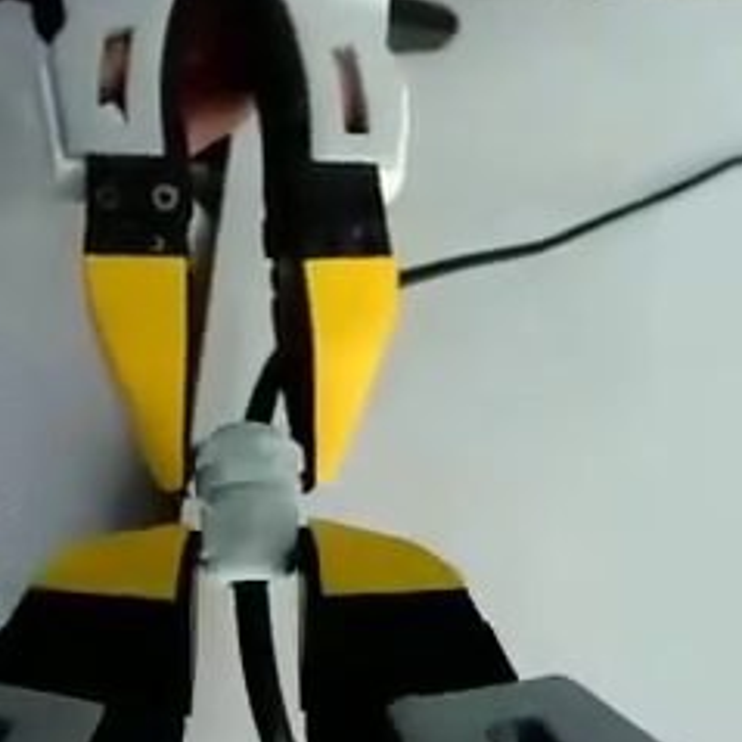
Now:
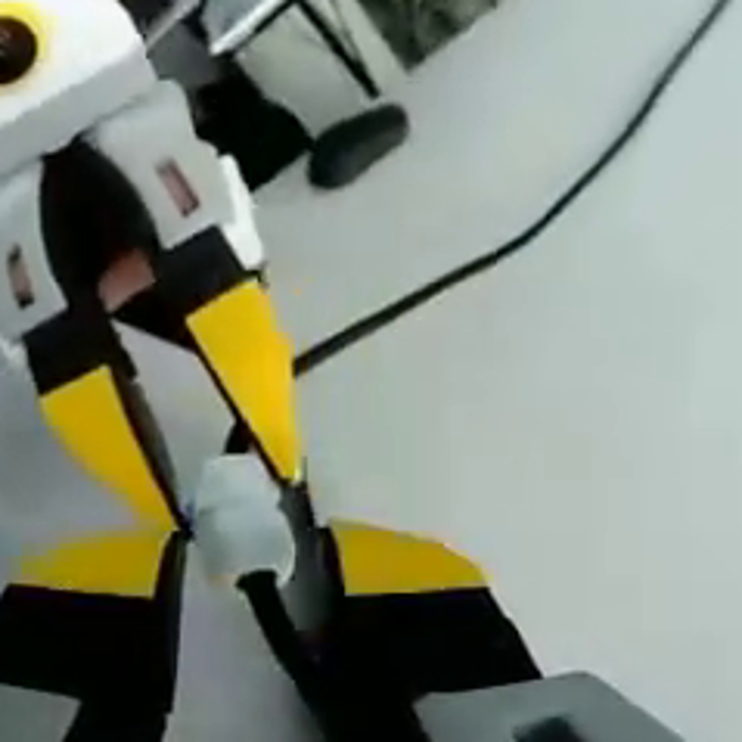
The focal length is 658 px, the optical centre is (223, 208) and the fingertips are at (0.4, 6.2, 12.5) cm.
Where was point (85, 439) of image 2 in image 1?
[122, 323]
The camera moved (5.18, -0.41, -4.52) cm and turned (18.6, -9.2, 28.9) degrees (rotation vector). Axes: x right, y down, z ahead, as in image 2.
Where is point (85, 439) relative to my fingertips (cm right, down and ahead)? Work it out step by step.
Match in image 1: (122, 323)
Lens distortion: noticeable, but triangulation still works here
With the camera's turn undone = (122, 323) rotated by (-18.6, 9.2, -28.9) degrees = (353, 568)
Shift in x = 353 − 85 = 268 px
Pixels from centre = 353 − 223 = 130 px
Depth = (focal length × move right − pixels from centre × move ahead) / shift = (658 × 5.18 − 130 × (-4.52)) / 268 = (3408.44 − (-587.6)) / 268 = 3996.04 / 268 = 14.9 cm
Right of the camera ≈ -3.3 cm
Down from the camera ≈ 5.6 cm
From the fingertips = (right, down, depth) − fingertips = (-3.3, 5.6, 14.9) − (0.4, 6.2, 12.5) = (-3.7, -0.6, 2.4) cm
Would closing now pinch that exact spot? no
